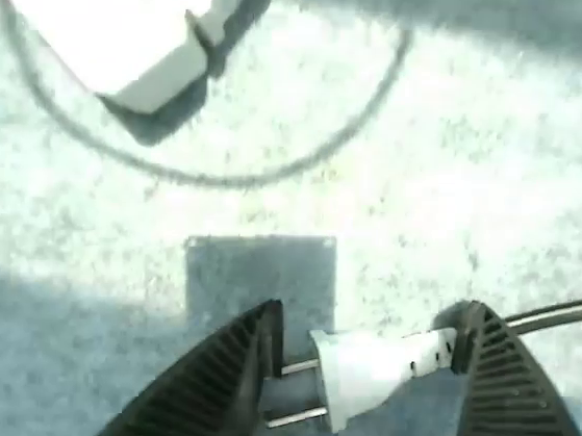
What is the distance between the camera and the spot at pixel (128, 231)? Answer: about 4.5 in
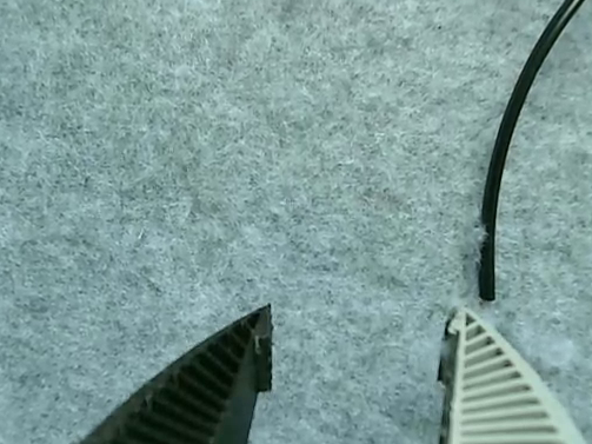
What is the distance between the camera and the spot at pixel (399, 57)? Answer: about 6.5 in
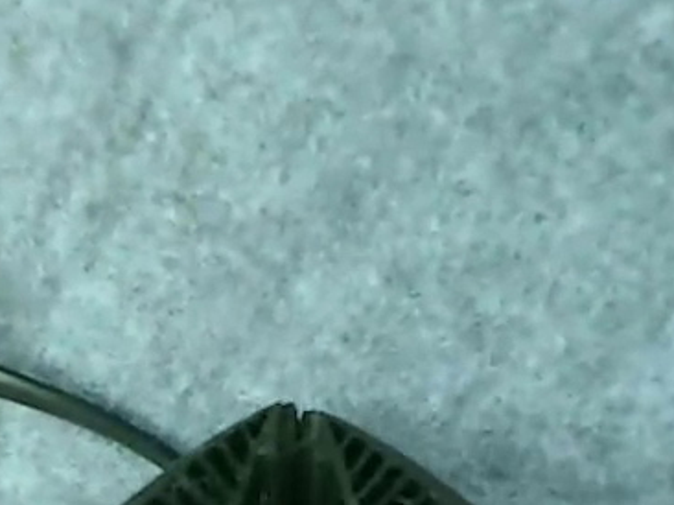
What is the distance between the camera and the spot at pixel (608, 395)? Answer: about 4.7 in
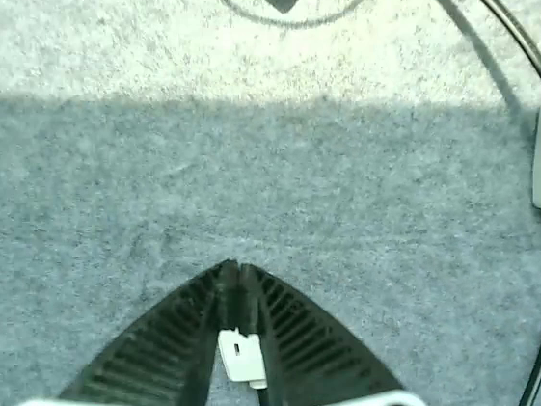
What is the distance between the camera and the small white plug at (240, 356)? Answer: about 8.2 in
